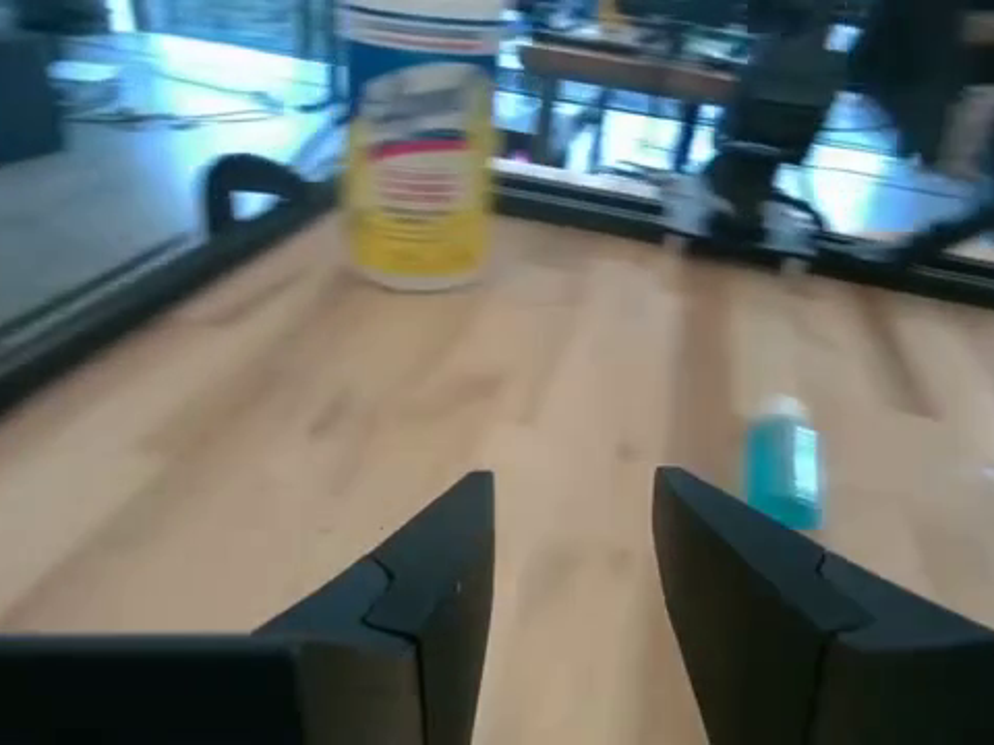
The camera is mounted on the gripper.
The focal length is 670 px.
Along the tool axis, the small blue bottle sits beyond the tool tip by 194 mm.
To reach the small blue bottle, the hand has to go right.
